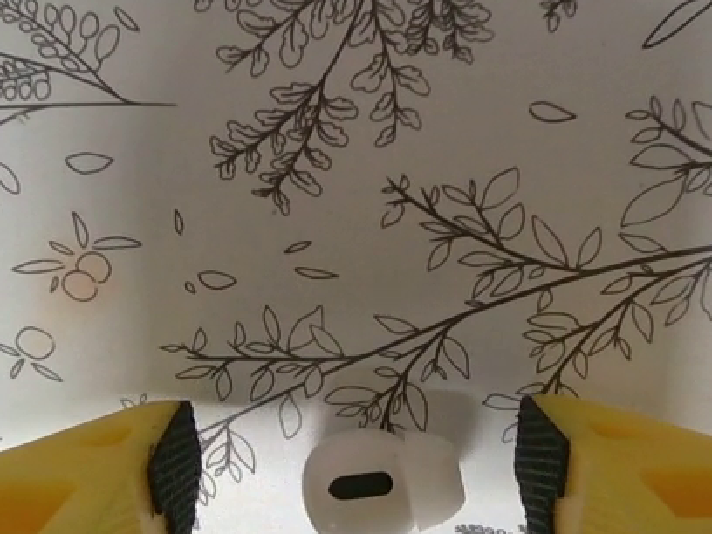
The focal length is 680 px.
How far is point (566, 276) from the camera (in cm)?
9.0
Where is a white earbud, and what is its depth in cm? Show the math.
Location: (390, 482)
Edge pixels: (306, 509), (456, 509)
Apparent span = 456 - 306 = 150 px
Real span ≈ 2.1 cm
Depth = focal length × real span / apparent span = 680 × 2.1 / 150 = 9.5 cm
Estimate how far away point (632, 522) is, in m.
0.06
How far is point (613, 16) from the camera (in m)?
0.08
